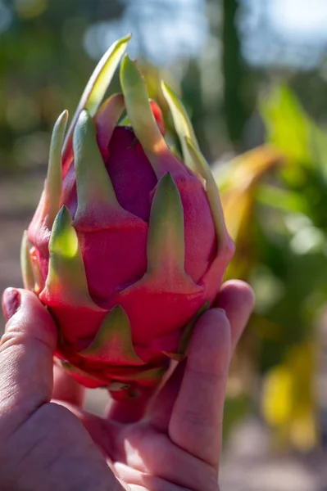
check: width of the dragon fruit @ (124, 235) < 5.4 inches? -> yes
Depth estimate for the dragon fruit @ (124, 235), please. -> It's about 0.356 meters away.
